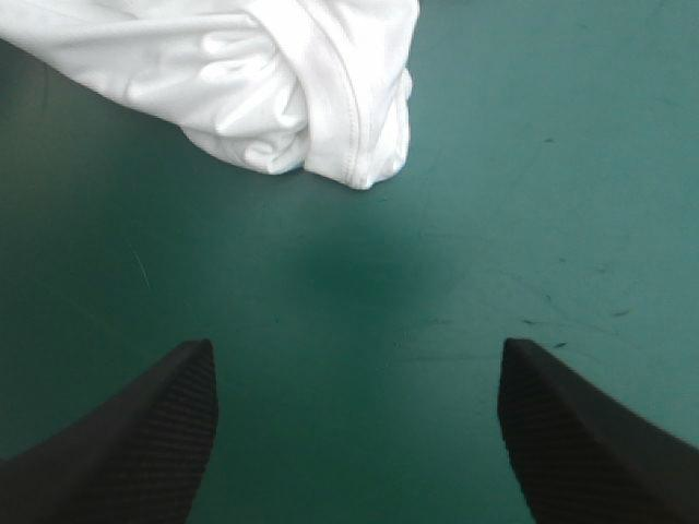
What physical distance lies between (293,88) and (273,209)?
0.191 ft

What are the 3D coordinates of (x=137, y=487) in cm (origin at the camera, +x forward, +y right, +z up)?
(8.2, -3.2, -3.8)

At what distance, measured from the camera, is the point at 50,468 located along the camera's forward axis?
2.82 inches

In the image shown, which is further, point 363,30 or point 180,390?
point 363,30

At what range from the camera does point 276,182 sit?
0.852ft

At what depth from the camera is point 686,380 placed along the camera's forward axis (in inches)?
10.42

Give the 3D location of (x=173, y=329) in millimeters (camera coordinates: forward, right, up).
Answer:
(264, -85, -45)

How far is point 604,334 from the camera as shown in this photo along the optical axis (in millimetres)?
264

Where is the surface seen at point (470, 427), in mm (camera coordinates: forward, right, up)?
(266, 60, -94)

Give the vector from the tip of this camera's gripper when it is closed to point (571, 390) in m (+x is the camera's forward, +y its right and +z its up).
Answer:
(-0.029, 0.037, 0.006)

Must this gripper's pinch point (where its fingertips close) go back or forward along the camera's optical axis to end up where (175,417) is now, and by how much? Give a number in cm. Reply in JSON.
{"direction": "back", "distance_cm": 2.4}

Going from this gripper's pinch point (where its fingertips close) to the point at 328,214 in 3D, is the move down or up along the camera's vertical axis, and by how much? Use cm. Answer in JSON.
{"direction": "up", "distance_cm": 4.3}

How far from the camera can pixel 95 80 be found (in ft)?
0.776

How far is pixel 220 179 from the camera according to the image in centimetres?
25.9

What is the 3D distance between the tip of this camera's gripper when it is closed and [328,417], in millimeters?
155

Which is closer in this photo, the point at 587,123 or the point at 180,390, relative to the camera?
the point at 180,390

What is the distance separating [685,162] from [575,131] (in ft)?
0.178

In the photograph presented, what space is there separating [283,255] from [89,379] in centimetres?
11.3

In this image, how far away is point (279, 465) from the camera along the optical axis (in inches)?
10.52

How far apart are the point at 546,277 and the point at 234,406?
16.4cm

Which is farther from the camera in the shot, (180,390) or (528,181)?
(528,181)

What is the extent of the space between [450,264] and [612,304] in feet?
0.263

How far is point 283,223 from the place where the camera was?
26.1 centimetres

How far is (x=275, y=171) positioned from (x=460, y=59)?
0.334 feet

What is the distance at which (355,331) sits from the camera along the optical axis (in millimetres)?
263
